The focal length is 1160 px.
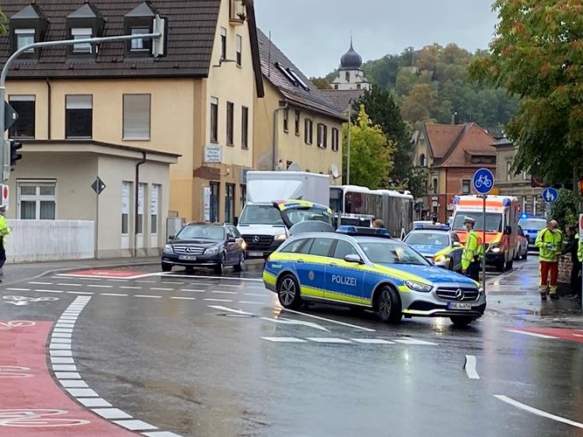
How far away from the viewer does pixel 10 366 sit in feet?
43.7

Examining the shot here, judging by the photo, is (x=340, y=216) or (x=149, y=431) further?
(x=340, y=216)

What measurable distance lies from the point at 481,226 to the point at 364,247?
72.0 feet

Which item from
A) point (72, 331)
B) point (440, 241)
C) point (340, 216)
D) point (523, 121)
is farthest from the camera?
point (340, 216)

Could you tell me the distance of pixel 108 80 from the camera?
51978 mm

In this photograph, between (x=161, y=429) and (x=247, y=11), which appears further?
(x=247, y=11)

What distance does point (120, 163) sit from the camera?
143 feet

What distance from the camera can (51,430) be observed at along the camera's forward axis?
367 inches

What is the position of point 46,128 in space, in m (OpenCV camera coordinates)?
(-11.05, -4.09, 52.62)

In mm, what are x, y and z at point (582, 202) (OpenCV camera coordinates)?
(6603, -367, 26374)

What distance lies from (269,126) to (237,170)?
5876 mm

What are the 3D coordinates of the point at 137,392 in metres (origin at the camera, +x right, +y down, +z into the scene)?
(-1.53, 1.73, 11.57)

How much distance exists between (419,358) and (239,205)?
41801 mm

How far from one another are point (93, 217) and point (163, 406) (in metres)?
31.7

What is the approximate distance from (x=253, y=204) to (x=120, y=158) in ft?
17.4

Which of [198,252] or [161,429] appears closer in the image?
[161,429]

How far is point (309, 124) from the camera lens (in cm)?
6831

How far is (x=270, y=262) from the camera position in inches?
896

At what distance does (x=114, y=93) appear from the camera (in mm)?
52102

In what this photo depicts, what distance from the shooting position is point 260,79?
194ft

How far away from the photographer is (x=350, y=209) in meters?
52.5

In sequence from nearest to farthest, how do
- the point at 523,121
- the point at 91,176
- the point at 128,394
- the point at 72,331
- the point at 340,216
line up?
the point at 128,394 < the point at 72,331 < the point at 523,121 < the point at 91,176 < the point at 340,216

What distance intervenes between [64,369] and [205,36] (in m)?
39.6
